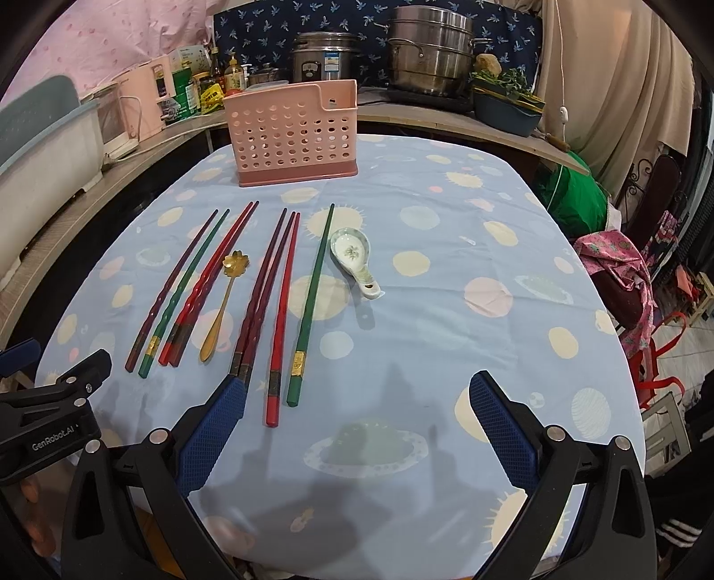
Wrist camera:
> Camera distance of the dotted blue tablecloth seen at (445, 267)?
253 millimetres.
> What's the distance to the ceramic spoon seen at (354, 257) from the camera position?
259 millimetres.
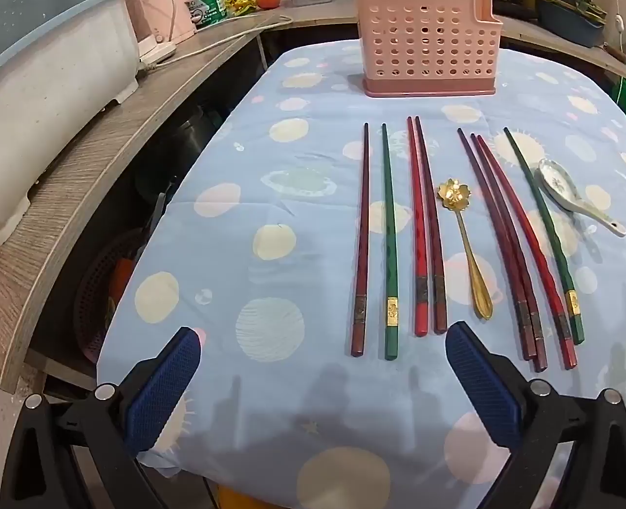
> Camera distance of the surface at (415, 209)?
224 millimetres.
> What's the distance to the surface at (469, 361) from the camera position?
89 millimetres.
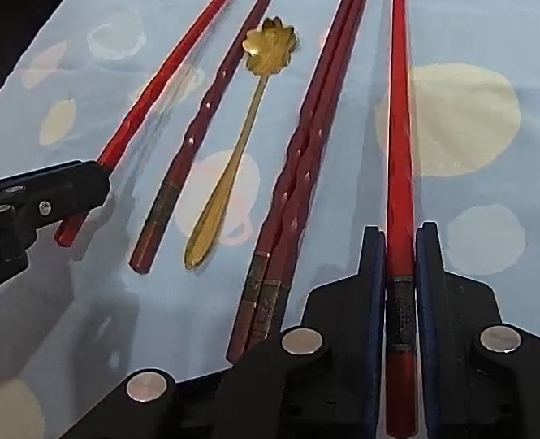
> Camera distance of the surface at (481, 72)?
167 millimetres.
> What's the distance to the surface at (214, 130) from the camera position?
220 millimetres.
